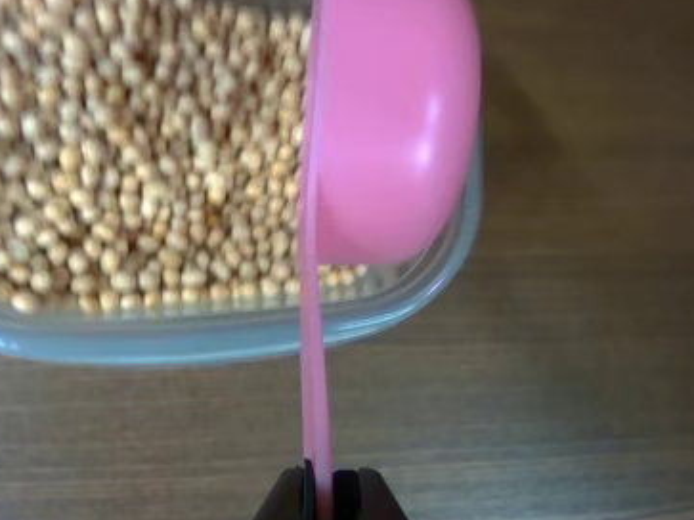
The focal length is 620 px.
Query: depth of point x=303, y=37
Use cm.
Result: 20.7 cm
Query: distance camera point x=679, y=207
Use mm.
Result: 287 mm
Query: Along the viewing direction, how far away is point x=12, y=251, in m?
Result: 0.162 m
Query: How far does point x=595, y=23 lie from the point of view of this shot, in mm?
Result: 277 mm
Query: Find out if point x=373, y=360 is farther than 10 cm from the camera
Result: yes
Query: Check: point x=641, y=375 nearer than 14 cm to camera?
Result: no
